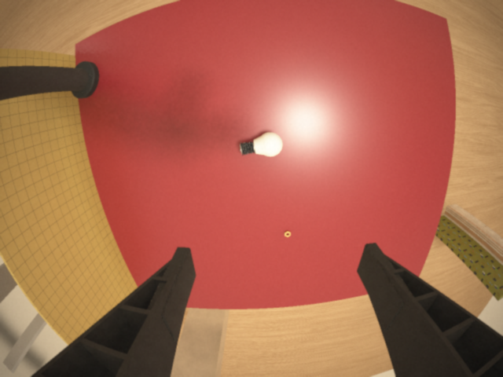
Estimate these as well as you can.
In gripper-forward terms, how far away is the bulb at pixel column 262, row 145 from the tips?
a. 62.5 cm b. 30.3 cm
b. 30.3 cm
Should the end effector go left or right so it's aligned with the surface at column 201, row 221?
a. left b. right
a. left
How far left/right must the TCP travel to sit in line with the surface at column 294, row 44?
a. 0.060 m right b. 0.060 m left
a. 0.060 m right
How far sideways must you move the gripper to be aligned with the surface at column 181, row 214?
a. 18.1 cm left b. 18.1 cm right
a. 18.1 cm left
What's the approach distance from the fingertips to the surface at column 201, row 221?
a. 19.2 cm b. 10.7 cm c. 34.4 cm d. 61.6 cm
c. 34.4 cm
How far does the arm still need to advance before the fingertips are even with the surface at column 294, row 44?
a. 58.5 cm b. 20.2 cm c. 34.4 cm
c. 34.4 cm
